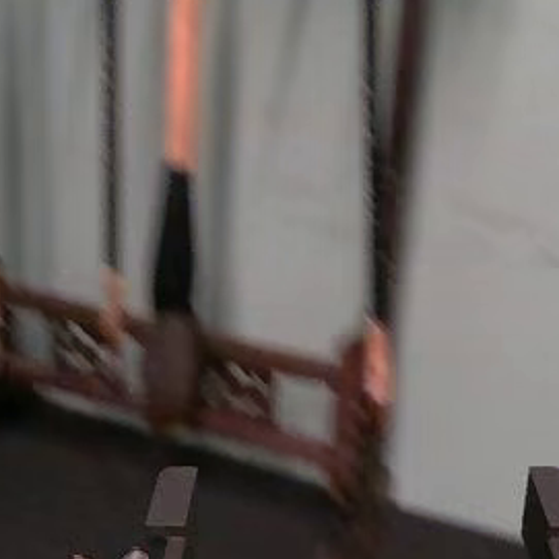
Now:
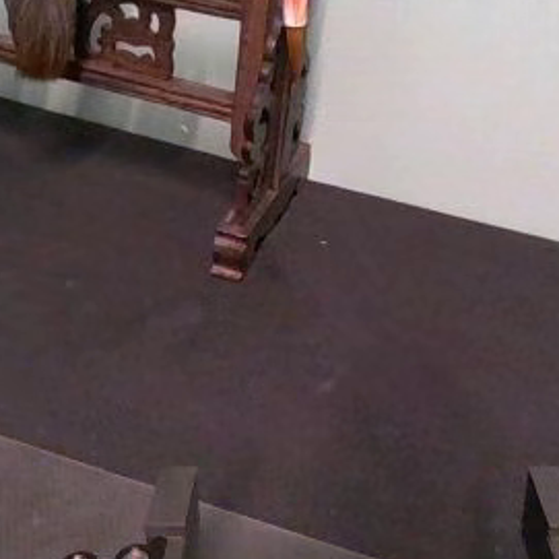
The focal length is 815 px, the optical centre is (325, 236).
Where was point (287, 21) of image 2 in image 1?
[370, 390]
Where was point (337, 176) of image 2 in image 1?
[421, 501]
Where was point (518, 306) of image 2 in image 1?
out of view
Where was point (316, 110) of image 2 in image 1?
[400, 443]
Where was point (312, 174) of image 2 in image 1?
[398, 499]
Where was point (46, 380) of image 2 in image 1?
out of view
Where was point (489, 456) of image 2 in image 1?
out of view
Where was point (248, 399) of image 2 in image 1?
out of view
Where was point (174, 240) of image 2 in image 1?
out of view
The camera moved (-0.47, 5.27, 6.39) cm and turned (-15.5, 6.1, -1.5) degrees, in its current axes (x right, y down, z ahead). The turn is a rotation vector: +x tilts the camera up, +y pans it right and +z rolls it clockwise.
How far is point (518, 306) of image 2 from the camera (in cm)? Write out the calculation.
In image 1: out of view, so can't triangulate
Depth ≈ 34.5 cm
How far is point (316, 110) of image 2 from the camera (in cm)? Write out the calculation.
In image 1: (400, 443)
Lens distortion: small
Corrected for the turn = (400, 443) rotated by (15.5, -6.1, 1.5) degrees = (309, 218)
Parallax in y = 218 − 110 = 108 px
Pixels from centre = 218 − 236 = -18 px
Depth = (focal length × move down − pixels from centre × move ahead) / parallax = (815 × 5.27 − (-18) × 6.39) / 108 = (4295.05 − (-115.02)) / 108 = 4410.07 / 108 = 40.8 cm
